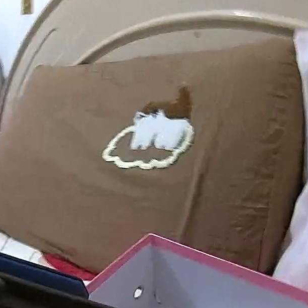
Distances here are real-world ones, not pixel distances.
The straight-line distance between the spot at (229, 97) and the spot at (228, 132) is 4.5 cm.
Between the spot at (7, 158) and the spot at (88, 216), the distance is 24.6 cm.
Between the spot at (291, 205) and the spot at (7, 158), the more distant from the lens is the spot at (7, 158).
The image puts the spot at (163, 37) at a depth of 61.7 cm.
